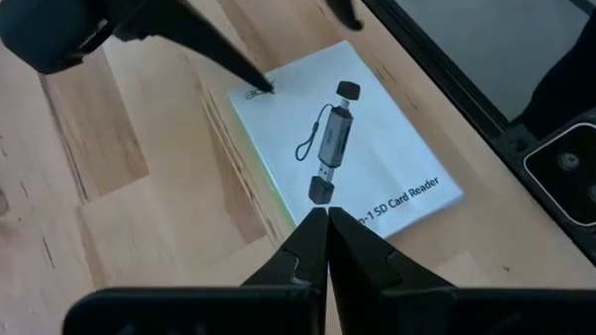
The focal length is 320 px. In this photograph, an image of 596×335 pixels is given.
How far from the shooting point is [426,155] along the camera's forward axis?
0.176 metres

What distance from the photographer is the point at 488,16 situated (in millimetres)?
969

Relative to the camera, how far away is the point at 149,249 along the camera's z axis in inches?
6.80

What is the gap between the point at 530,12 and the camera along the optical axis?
38.57 inches

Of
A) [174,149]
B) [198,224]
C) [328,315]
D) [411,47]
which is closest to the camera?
[328,315]

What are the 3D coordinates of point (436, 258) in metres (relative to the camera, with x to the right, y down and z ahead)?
(0.073, 0.048, 0.167)

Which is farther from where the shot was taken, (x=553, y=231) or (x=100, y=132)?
(x=100, y=132)

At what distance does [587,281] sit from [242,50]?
247 mm

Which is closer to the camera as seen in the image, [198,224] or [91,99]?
[198,224]

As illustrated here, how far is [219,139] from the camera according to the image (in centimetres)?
20.1

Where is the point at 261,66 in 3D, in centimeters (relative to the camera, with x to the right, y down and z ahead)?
(-2.5, -7.0, 22.4)

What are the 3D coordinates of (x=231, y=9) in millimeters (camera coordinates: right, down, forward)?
(-51, -123, 248)

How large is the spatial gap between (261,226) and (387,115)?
0.322ft

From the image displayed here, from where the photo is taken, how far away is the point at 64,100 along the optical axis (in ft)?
0.709

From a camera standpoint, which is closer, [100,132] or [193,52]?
[100,132]

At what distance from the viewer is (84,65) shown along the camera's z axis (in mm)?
228

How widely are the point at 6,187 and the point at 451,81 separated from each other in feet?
0.926

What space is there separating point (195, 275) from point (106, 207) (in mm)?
67

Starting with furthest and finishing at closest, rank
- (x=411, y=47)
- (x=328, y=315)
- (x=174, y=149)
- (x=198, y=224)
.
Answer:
(x=411, y=47) > (x=174, y=149) > (x=198, y=224) > (x=328, y=315)

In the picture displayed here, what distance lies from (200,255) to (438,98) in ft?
0.576

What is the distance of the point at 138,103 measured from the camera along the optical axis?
8.42 inches

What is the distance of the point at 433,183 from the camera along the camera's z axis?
0.169 metres

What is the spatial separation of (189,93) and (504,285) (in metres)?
0.218
